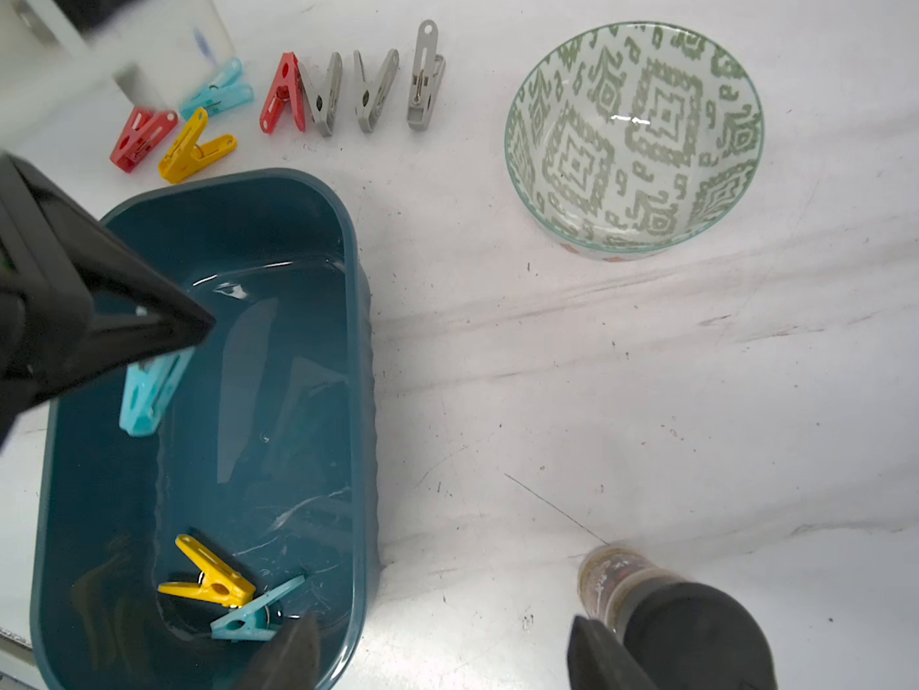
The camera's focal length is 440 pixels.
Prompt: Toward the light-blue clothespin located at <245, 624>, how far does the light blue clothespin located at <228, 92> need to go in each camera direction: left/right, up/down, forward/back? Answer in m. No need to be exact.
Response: Right: 0.05 m, then down: 0.33 m, then back: 0.08 m

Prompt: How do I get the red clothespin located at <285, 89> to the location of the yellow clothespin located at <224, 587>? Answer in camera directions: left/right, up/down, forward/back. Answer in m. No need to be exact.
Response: Left: 0.01 m, then down: 0.31 m, then back: 0.06 m

